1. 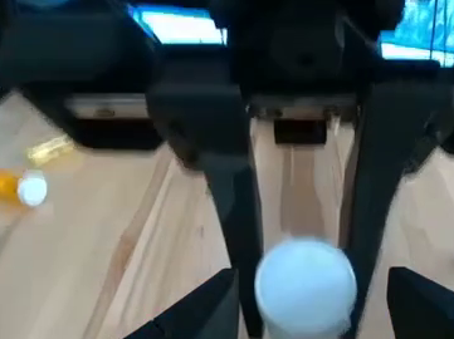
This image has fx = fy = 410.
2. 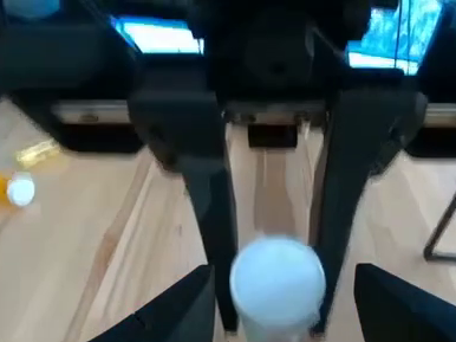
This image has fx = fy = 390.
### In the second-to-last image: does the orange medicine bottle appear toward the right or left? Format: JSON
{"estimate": "left"}

